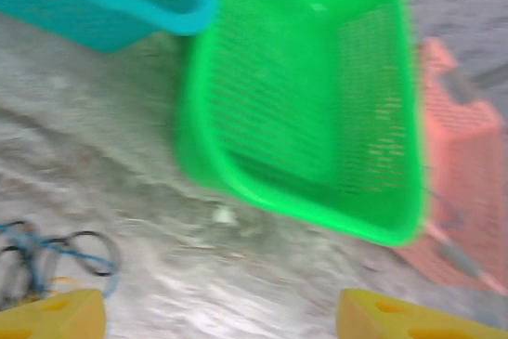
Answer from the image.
### Quick one: is the gripper right or left of the green basket at pixel column 300, row 124 in the frame?
Left.

### Would the gripper fingertips undershoot the green basket at pixel column 300, row 124 given a forward move of 25 in? Answer yes or no.
No.

